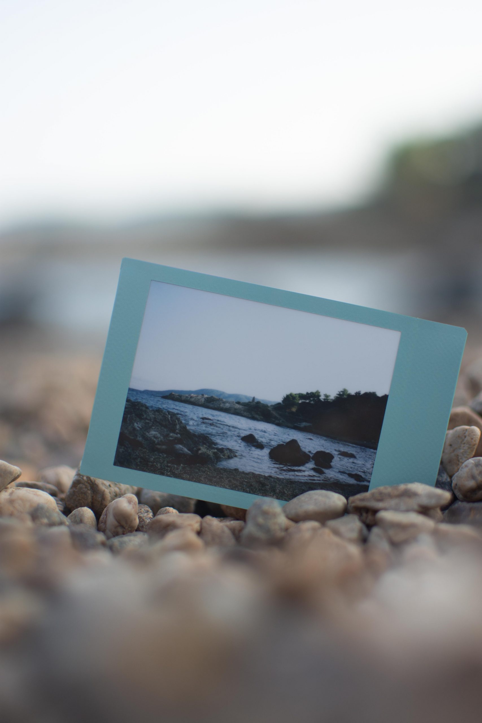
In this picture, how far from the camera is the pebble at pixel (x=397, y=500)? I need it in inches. About 5.7 in.
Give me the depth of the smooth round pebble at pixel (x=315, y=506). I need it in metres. About 0.147 m.
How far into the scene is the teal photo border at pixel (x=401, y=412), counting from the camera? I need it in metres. About 0.168 m.
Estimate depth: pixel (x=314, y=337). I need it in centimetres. About 16.6 cm.
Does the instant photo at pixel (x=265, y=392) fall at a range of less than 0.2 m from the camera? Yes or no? Yes.
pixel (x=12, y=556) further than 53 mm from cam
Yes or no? Yes.
